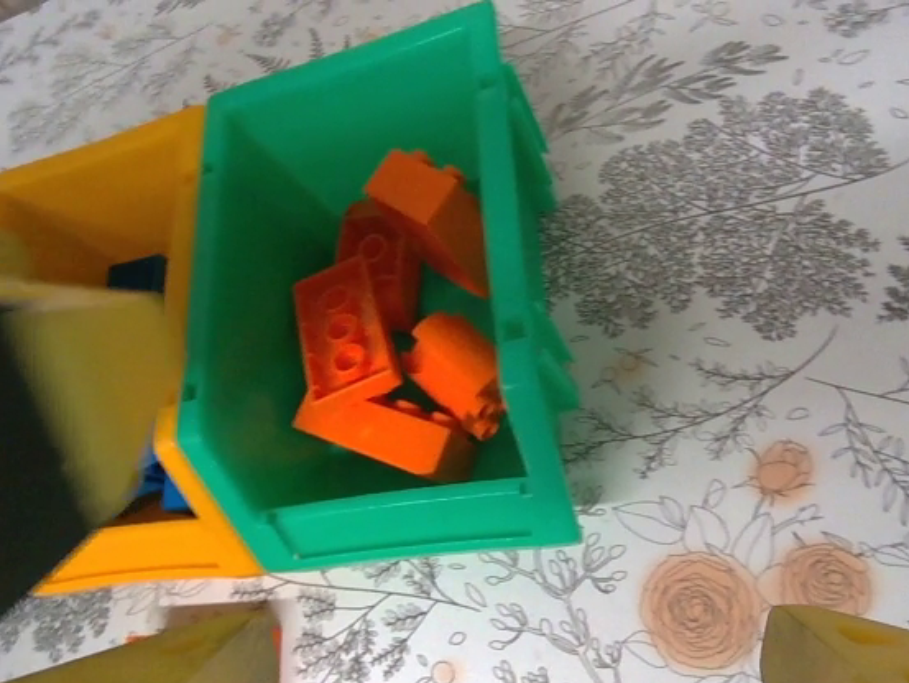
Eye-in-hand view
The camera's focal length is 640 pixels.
Comparing the green bin at <296, 140> with the yellow-orange bin at <102, 204>, the object farther away from the gripper's fingertips is the yellow-orange bin.
In this picture, the orange lego at <424, 198> is positioned, with respect to the yellow-orange bin at <102, 204>, to the right.
